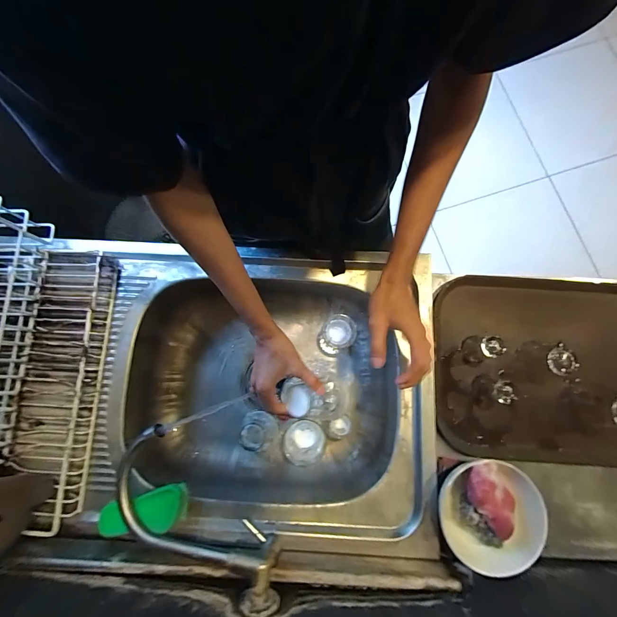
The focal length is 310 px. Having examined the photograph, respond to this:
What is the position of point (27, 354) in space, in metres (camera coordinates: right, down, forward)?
(-0.473, 0.078, 0.525)

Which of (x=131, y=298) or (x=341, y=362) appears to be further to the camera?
(x=341, y=362)

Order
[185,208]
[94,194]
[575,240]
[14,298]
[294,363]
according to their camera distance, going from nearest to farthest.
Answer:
[185,208] < [294,363] < [14,298] < [94,194] < [575,240]

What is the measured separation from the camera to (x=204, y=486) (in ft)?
1.91

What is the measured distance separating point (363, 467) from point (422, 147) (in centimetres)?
52.5

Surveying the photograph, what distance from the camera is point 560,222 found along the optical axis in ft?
4.77

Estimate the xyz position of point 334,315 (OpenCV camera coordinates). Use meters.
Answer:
(0.053, 0.015, 0.646)

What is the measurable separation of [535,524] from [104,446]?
667mm

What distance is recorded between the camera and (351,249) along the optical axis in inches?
22.18

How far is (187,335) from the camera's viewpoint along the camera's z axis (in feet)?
2.13

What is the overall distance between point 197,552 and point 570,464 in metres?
0.60

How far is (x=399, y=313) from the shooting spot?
404 mm

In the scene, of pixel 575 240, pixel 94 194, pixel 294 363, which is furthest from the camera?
pixel 575 240

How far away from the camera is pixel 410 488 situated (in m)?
0.50

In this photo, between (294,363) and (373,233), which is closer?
(294,363)

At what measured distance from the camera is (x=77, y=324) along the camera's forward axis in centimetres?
55.2

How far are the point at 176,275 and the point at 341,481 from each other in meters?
0.49

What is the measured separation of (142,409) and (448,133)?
0.64 meters

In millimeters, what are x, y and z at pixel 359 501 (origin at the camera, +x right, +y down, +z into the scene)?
(82, 309, 501)

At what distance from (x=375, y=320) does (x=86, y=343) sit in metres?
0.47

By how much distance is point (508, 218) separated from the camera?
1599 mm

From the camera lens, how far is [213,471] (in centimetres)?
59.8

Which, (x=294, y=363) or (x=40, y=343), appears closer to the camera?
(x=294, y=363)
